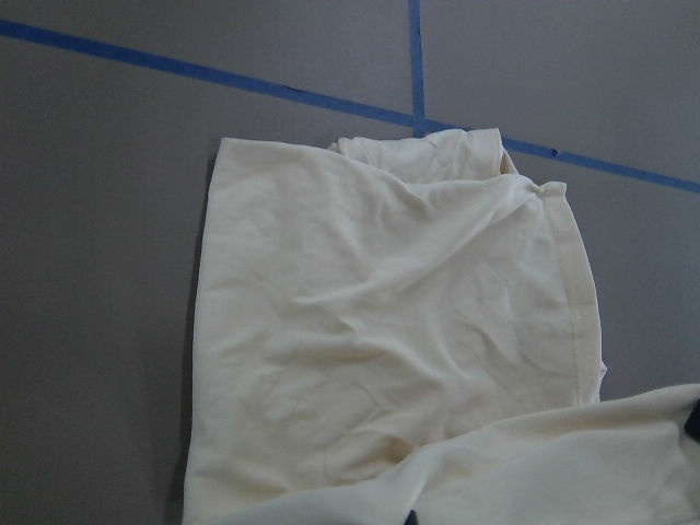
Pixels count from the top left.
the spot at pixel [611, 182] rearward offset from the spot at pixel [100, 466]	18.9 cm
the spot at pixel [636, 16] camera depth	51.7 cm
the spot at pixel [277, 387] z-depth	28.6 cm
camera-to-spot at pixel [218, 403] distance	27.6 cm
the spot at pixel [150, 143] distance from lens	30.6 cm
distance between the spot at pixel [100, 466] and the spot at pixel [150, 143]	18.2 cm
